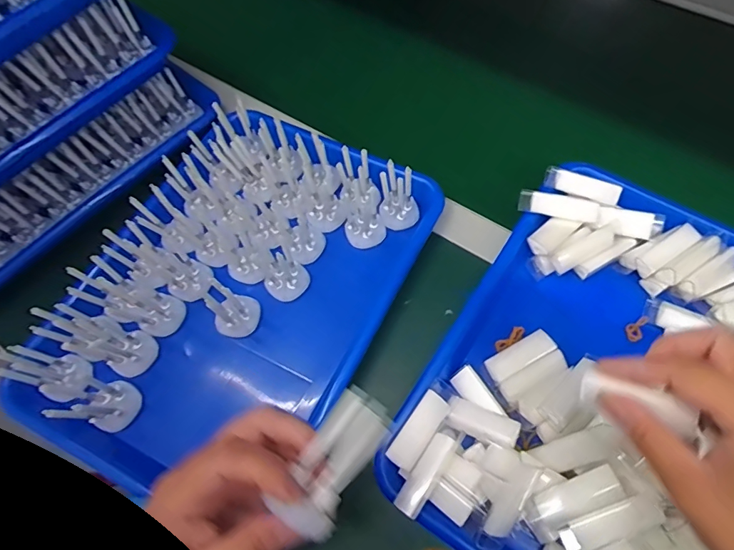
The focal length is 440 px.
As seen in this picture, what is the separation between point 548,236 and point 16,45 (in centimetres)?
42.5

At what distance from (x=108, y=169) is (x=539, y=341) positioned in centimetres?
43.2

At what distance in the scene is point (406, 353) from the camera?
39.2 cm

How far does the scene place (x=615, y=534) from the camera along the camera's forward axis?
0.850 ft

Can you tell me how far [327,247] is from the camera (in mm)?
414

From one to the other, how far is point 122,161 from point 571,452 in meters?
0.47

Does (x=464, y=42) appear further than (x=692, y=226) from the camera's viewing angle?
Yes

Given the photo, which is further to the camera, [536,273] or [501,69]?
[501,69]

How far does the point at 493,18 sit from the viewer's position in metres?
0.88

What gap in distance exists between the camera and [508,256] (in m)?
0.37

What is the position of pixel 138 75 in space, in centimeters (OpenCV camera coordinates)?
(-19.5, -17.2, 40.3)

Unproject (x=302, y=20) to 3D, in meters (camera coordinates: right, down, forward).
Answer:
(-0.103, -0.416, 0.737)

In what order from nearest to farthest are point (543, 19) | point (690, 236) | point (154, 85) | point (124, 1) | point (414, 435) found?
point (414, 435) → point (690, 236) → point (124, 1) → point (154, 85) → point (543, 19)

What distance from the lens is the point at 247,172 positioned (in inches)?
17.09

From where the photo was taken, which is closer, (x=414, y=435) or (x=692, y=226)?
(x=414, y=435)

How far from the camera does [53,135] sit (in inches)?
15.31

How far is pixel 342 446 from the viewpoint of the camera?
0.718ft

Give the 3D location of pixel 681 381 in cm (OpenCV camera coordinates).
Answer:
(14.5, 4.9, 19.2)

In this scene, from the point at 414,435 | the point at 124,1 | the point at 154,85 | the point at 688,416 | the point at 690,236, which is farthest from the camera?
the point at 154,85

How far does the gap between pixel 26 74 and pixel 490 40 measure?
31.92 inches

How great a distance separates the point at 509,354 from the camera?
34.5 cm

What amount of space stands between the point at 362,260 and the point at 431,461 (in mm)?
186

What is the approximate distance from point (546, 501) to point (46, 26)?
48.6cm
